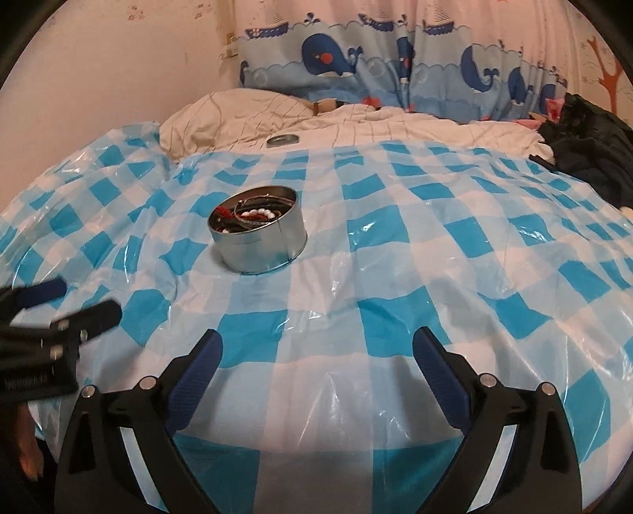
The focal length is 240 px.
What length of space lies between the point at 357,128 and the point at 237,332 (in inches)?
29.22

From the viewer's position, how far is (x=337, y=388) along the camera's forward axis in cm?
11.4

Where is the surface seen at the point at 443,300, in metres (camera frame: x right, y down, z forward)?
(0.089, 0.025, 0.155)

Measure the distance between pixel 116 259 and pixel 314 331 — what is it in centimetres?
29.8

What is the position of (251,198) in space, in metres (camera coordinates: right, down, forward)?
(-0.080, -0.080, 0.278)

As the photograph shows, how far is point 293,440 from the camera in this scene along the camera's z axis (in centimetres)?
9.5

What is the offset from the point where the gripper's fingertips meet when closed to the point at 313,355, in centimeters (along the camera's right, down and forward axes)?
(-0.3, 1.7, 0.8)

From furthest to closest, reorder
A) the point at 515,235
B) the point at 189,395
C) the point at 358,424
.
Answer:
the point at 515,235
the point at 358,424
the point at 189,395

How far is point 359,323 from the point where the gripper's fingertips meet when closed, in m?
0.041

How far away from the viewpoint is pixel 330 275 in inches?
7.99

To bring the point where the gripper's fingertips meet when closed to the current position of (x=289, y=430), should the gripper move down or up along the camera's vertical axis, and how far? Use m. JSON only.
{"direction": "down", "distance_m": 0.045}

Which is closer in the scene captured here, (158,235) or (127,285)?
(127,285)

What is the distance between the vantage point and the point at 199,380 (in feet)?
0.267

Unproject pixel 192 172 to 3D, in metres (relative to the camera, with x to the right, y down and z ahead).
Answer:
(-0.248, -0.184, 0.412)

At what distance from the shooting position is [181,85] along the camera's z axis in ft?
2.621

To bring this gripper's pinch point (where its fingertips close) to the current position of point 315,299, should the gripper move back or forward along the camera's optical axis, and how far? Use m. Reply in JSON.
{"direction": "forward", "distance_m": 0.058}

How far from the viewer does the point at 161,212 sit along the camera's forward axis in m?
0.320

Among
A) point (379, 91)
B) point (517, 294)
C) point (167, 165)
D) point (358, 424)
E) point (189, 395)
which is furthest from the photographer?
point (379, 91)

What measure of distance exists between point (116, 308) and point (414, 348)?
170mm

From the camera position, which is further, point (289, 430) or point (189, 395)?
point (289, 430)

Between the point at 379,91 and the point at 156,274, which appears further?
the point at 379,91

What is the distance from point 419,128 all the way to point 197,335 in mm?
797

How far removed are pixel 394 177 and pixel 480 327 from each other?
1.012 feet

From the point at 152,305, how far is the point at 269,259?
12.0cm

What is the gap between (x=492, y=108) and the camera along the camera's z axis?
0.694 meters

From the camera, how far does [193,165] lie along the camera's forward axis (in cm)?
42.4

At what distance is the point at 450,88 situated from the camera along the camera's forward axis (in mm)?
678
